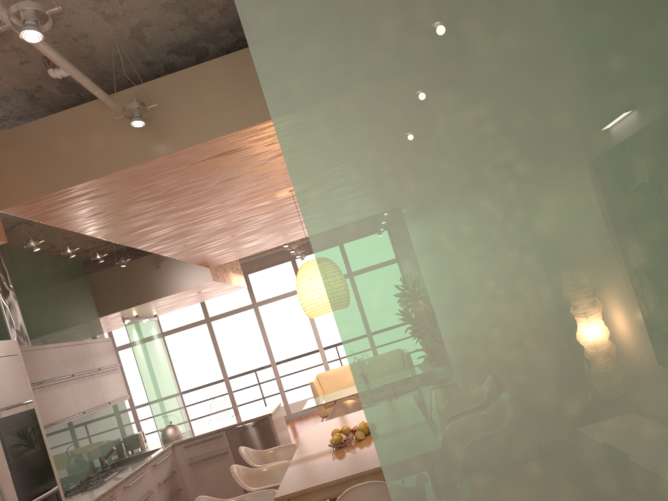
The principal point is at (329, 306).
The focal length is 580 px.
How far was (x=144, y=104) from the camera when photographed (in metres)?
2.84

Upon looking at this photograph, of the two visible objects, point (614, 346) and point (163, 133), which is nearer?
point (614, 346)

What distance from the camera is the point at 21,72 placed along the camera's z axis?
295 centimetres

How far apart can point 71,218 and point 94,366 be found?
290 centimetres

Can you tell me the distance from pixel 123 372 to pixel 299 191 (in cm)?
1093

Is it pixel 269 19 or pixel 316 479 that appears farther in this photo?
pixel 316 479

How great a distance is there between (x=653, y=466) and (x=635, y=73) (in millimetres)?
1272

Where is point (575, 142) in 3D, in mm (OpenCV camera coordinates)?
(800, -533, 1873)

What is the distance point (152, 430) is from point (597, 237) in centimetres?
1130

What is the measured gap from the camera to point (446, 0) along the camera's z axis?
6.23 ft

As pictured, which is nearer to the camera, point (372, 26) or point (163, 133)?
point (372, 26)

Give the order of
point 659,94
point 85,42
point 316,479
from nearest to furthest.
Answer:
point 659,94
point 85,42
point 316,479

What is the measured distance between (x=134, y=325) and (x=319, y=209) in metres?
7.23

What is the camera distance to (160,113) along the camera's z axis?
9.92 feet

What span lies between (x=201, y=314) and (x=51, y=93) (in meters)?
8.73

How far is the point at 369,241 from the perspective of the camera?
1909 mm

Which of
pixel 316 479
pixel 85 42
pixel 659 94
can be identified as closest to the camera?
pixel 659 94

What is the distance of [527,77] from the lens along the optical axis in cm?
188

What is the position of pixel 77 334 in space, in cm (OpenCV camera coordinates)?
(-294, 33, 672)

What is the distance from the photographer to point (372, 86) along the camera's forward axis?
191 cm

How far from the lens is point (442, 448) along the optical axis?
1891 millimetres

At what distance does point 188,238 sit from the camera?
5202mm

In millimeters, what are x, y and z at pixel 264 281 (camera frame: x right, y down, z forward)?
(-1330, -508, 11734)
